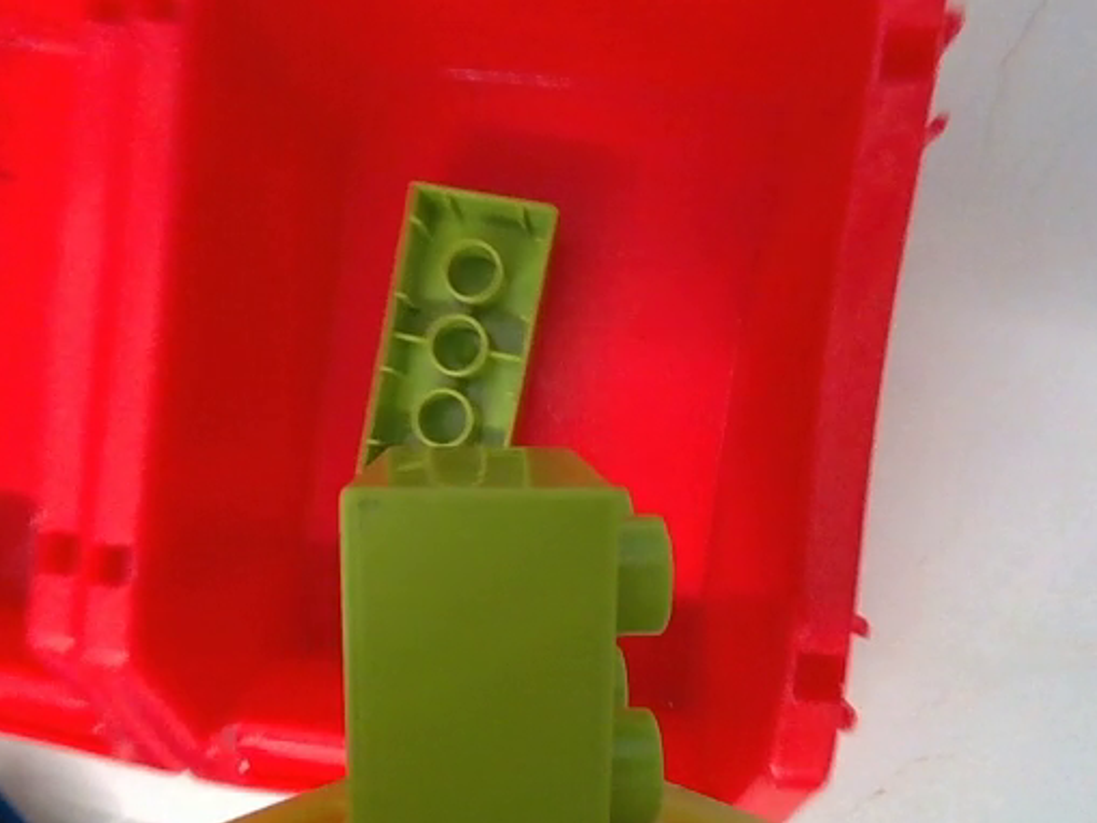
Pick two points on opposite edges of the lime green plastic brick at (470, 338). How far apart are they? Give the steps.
Physical size ~ 3.1 cm
Edge pixels: (387, 322), (528, 350)
Size in pixels = sqrt((528 - 387)**2 + (350 - 322)**2) = 144 px
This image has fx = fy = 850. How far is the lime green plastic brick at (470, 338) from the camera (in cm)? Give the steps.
Distance = focal length * physical size / size in pixels = 850 * 3.1 / 144 = 18.3 cm
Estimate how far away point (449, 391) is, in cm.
17.9
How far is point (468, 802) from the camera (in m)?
0.063
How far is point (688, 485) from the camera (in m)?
0.199
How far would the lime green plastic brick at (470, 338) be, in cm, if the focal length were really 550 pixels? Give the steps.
Distance = focal length * physical size / size in pixels = 550 * 3.1 / 144 = 11.8 cm
